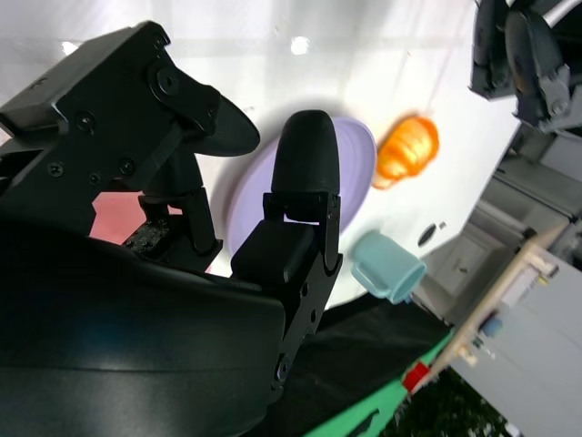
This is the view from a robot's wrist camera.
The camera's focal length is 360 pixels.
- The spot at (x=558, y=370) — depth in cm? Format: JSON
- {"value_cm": 217.6}
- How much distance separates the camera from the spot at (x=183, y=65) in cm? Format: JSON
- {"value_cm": 24.2}
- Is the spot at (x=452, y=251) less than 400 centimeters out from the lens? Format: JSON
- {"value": true}
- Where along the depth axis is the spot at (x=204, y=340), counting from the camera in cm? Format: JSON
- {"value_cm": 6.9}
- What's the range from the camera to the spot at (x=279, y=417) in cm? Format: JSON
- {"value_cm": 75.6}
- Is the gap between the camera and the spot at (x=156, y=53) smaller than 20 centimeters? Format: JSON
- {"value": true}
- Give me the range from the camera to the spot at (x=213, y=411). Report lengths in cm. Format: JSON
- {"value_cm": 7.2}
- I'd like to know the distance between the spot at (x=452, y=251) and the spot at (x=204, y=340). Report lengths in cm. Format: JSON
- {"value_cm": 236.1}
